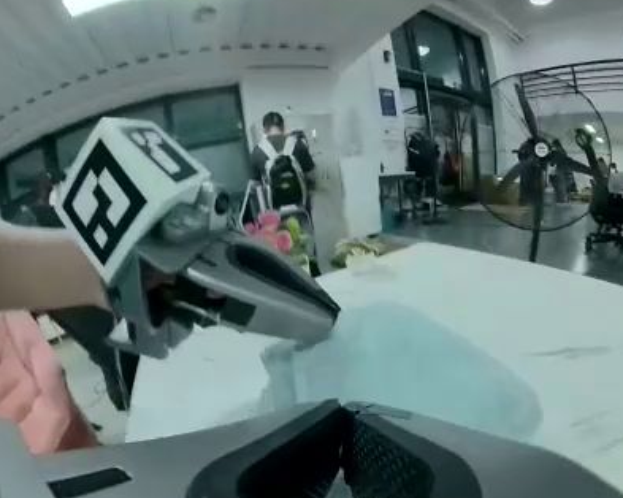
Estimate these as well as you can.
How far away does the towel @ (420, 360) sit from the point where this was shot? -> 207 mm
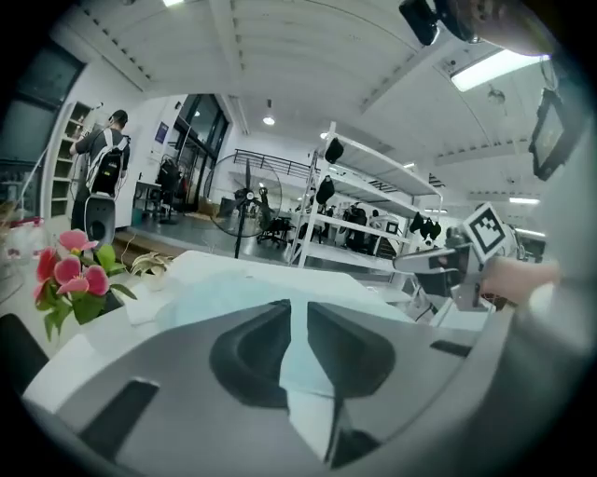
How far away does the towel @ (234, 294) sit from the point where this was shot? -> 299 mm
